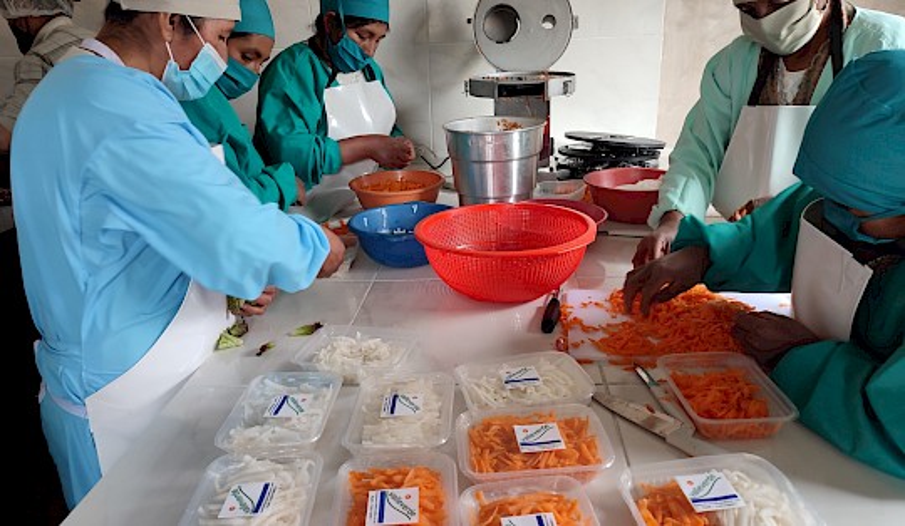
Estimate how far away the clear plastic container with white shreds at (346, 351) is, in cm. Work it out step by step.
Opposite edges: (298, 349), (411, 356)
Real size: about 22.6 cm
Size in pixels = sqrt((411 - 298)^2 + (356 - 349)^2) = 113 px
Focal length: about 610 px
Depth = focal length * real size / size in pixels = 610 * 22.6 / 113 = 122.0 cm
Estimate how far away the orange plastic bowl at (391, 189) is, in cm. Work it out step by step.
Opposite edges: (351, 190), (444, 181)
Real size: about 32.7 cm
Size in pixels = sqrt((444 - 351)^2 + (190 - 181)^2) = 93 px
Depth = focal length * real size / size in pixels = 610 * 32.7 / 93 = 214.5 cm
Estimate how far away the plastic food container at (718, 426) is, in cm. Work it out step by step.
Opposite edges: (658, 359), (797, 416)
Real size: about 24.4 cm
Size in pixels = sqrt((797 - 658)^2 + (416 - 359)^2) = 150 px
Depth = focal length * real size / size in pixels = 610 * 24.4 / 150 = 99.2 cm
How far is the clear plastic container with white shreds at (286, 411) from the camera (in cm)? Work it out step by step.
Opposite edges: (216, 446), (340, 380)
Real size: about 23.3 cm
Size in pixels = sqrt((340 - 216)^2 + (446 - 380)^2) = 140 px
Depth = focal length * real size / size in pixels = 610 * 23.3 / 140 = 101.5 cm
